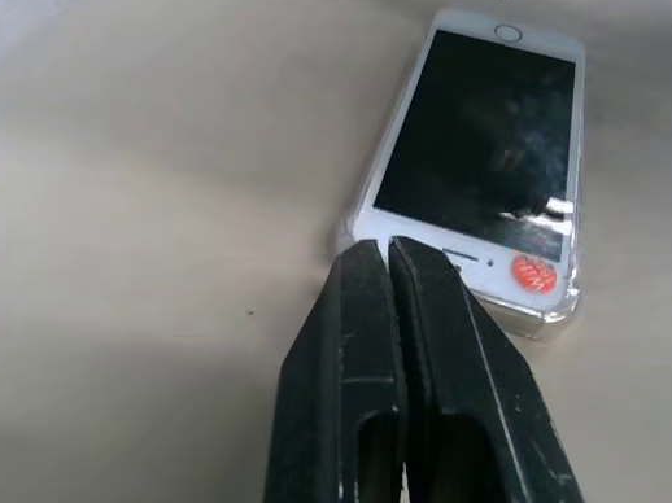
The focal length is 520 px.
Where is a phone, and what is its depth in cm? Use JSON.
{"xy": [475, 100], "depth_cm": 16.8}
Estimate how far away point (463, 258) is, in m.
0.127
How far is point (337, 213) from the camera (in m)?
0.142
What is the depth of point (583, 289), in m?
0.131
